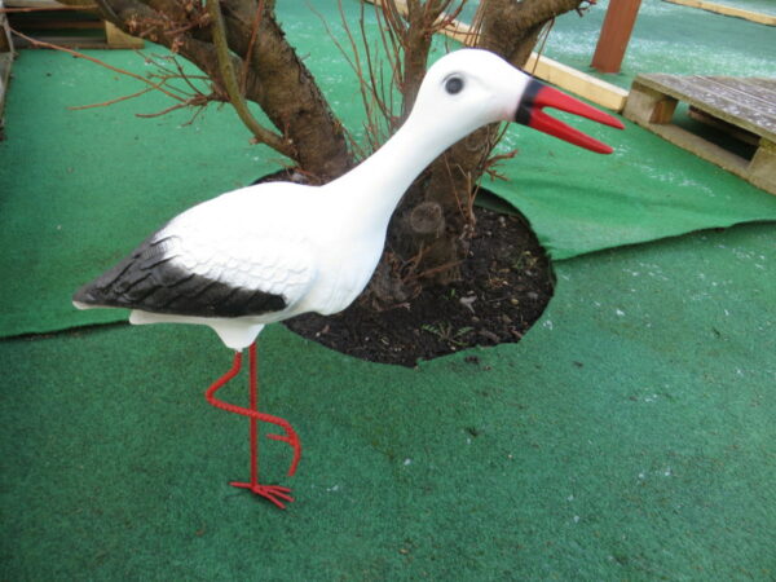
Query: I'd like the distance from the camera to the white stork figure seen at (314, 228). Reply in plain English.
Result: Roughly 80.4 centimeters from the viewpoint.
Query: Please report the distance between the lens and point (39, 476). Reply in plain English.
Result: Looks like 101.4 centimeters.
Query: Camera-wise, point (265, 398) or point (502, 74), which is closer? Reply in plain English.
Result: Should be point (502, 74).
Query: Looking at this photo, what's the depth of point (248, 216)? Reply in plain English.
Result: Looks like 80.6 centimeters.
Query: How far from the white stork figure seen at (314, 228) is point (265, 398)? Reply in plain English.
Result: Around 46.8 centimeters, point to point.
